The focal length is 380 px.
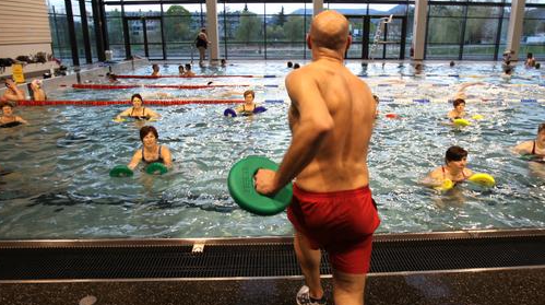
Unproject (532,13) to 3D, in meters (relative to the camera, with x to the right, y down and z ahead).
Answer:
(13.23, -7.05, 18.98)

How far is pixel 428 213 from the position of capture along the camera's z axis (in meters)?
3.95

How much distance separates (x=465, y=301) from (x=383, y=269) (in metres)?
0.48

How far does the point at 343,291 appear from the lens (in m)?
1.58

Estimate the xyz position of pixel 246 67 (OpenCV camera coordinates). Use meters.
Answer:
(-1.24, -4.08, 18.31)

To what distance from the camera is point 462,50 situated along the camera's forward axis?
20.4 m

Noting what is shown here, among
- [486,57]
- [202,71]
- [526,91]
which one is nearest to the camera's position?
[526,91]

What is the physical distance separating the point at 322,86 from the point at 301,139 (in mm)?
272

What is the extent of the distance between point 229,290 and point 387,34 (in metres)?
20.7

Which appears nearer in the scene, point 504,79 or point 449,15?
point 504,79

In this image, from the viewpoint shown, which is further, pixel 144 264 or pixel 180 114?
pixel 180 114

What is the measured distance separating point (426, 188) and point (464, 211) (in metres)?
0.62

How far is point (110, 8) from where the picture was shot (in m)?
19.4

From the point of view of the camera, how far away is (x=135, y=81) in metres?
13.8

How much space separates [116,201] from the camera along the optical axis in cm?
430

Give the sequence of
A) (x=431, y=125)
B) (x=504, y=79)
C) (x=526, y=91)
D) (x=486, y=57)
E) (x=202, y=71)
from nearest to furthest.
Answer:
(x=431, y=125) < (x=526, y=91) < (x=504, y=79) < (x=202, y=71) < (x=486, y=57)

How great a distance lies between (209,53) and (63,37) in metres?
6.94

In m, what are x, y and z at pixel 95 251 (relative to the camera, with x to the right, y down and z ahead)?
(-1.18, 0.67, 2.63)

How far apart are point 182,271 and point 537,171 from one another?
486 cm

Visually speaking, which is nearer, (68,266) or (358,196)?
(358,196)

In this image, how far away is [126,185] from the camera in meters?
4.75

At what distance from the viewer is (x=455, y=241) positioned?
2.68 metres

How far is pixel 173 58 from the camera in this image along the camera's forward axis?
22.1 metres
